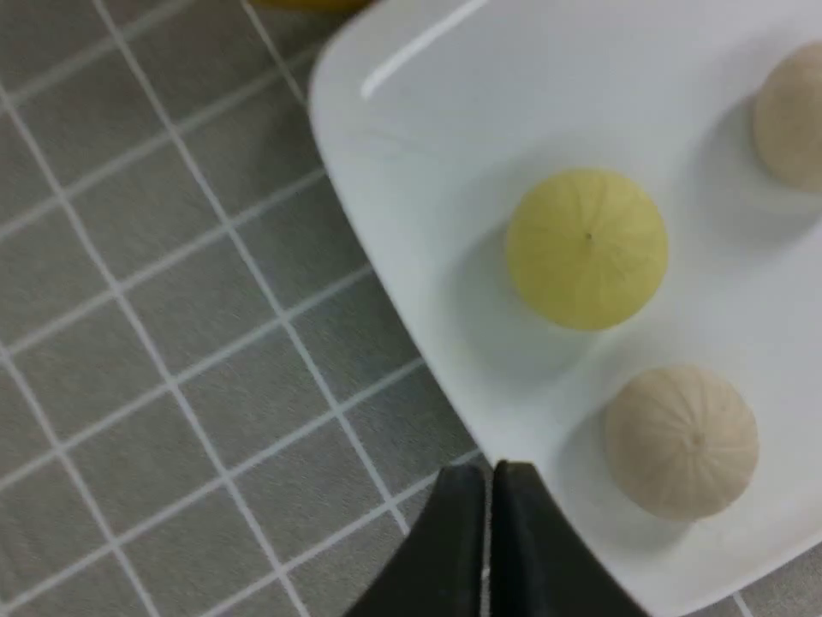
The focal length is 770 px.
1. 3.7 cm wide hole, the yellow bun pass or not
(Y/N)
N
